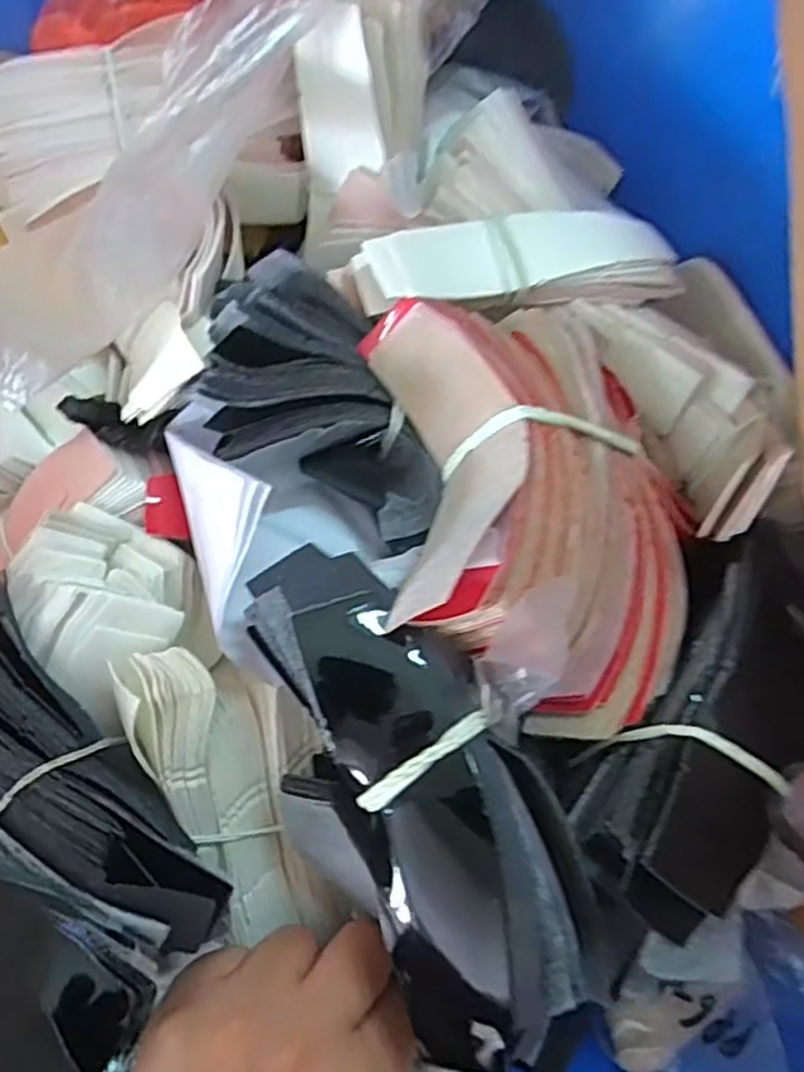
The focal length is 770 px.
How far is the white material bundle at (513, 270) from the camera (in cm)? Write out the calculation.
Edges: (346, 270), (676, 254)
Actual size ≈ 13.9 cm
Size in pixels = sqrt((676 - 346)^2 + (270 - 254)^2) = 330 px
Distance from the camera = focal length * actual size / size in pixels = 770 * 13.9 / 330 = 32.4 cm
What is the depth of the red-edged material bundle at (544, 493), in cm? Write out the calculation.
Edges: (533, 311), (533, 734)
Actual size ≈ 14.9 cm
Size in pixels = 734 - 311 = 423 px
Distance from the camera = focal length * actual size / size in pixels = 770 * 14.9 / 423 = 27.1 cm
